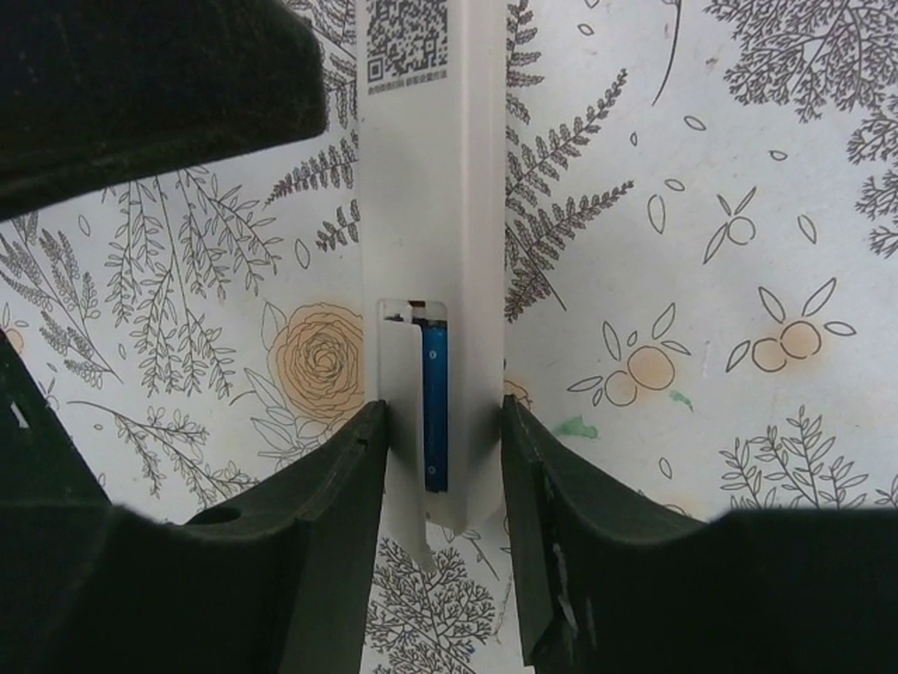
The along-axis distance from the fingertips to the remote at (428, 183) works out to 3.4 centimetres.
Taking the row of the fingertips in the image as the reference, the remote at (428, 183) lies above it.
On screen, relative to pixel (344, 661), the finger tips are higher.
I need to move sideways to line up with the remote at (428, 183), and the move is 0.4 centimetres to the left.
